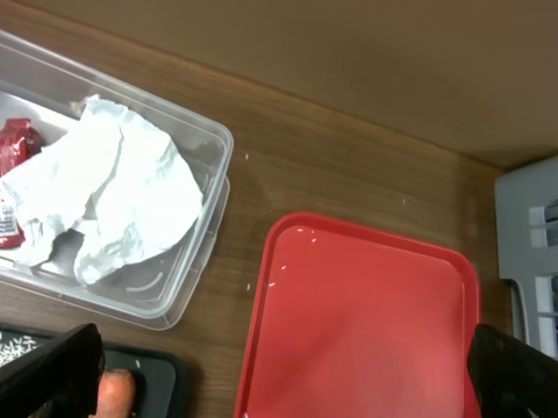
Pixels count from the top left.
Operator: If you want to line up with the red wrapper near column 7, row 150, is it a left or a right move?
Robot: left
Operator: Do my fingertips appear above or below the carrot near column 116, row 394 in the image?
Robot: above
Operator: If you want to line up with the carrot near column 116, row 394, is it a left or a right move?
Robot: left
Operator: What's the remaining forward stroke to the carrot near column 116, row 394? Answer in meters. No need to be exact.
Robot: 0.15 meters
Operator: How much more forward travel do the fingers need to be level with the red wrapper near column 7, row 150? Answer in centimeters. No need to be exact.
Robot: 28 centimeters
